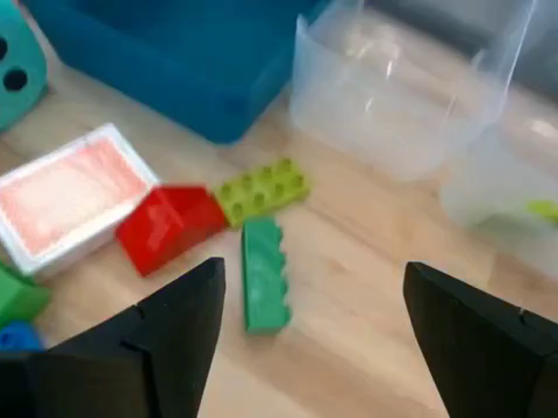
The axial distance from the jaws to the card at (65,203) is 11.7 cm.
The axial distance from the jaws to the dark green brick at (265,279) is 8.8 cm.
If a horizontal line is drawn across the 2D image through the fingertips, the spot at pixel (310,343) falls below it.
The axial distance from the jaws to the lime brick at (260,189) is 15.4 cm.
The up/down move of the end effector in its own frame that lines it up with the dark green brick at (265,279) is 5.3 cm down.
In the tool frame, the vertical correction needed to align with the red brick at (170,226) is 2.8 cm down.
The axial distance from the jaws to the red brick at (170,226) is 10.3 cm.
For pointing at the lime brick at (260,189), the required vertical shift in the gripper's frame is down.
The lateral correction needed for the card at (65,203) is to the left.
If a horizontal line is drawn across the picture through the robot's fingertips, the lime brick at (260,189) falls above it.
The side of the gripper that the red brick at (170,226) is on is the left.
